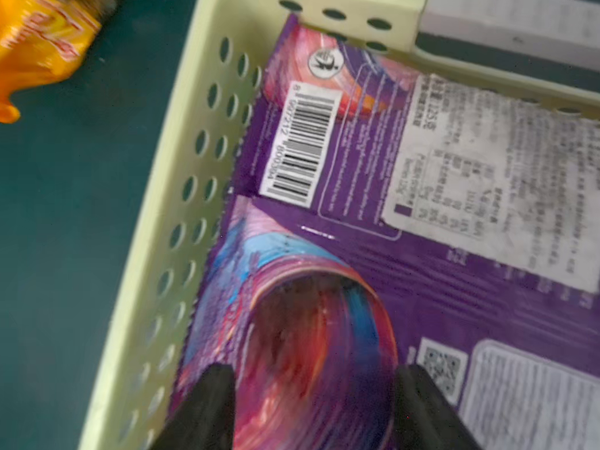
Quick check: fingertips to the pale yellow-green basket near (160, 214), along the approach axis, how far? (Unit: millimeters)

38 mm.

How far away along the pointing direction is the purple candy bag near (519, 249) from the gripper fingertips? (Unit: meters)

0.027 m.

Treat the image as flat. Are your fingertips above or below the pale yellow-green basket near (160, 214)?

Below.

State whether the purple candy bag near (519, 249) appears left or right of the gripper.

Right.

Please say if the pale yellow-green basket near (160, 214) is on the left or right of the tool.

Left.

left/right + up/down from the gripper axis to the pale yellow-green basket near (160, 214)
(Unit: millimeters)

Left 46 mm; up 22 mm.

